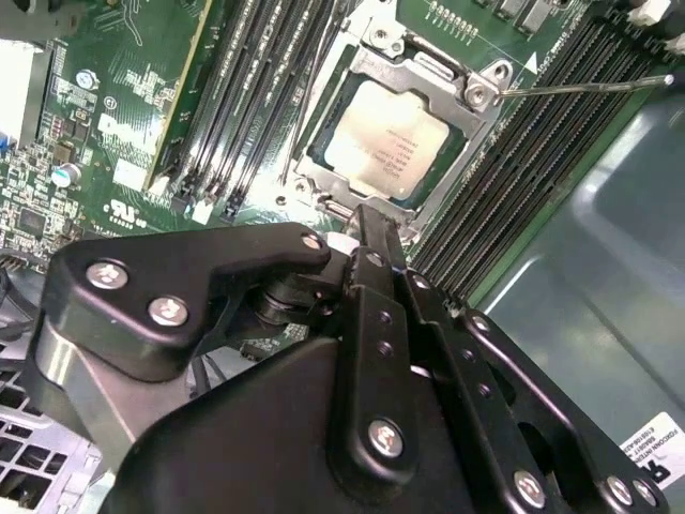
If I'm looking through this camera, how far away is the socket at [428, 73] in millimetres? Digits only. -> 166
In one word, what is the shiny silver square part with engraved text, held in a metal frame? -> CPU
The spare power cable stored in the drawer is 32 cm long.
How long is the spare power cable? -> 32 cm
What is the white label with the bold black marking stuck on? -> The label is on the smooth grey metal panel at the lower right.
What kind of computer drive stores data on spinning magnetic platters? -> A hard disk drive
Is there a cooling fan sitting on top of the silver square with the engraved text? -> No, it is uncovered.
